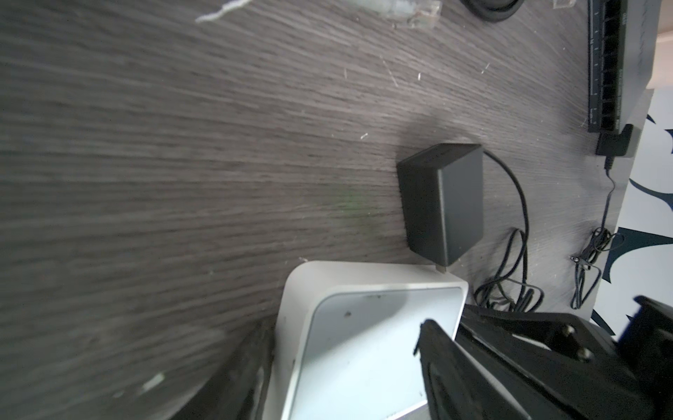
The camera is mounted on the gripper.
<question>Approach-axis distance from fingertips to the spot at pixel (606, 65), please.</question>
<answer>187 mm forward.</answer>
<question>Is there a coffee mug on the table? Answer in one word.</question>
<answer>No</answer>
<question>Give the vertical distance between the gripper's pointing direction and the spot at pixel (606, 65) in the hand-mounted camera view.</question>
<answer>Roughly 95 mm up.</answer>
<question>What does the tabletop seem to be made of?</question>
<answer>It seems to be made of wood or a wood-look laminate with a visible grain.</answer>
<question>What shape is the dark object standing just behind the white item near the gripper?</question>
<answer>It is a rectangular block with flat sides and straight edges.</answer>
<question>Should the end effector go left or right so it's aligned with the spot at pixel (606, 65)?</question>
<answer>Right!</answer>
